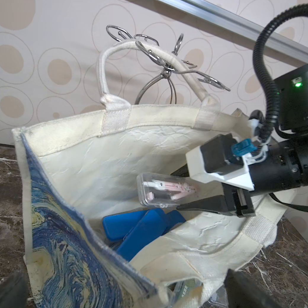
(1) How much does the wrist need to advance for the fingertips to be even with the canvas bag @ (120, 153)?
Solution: 20.0 centimetres
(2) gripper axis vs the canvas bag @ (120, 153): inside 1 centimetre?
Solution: No
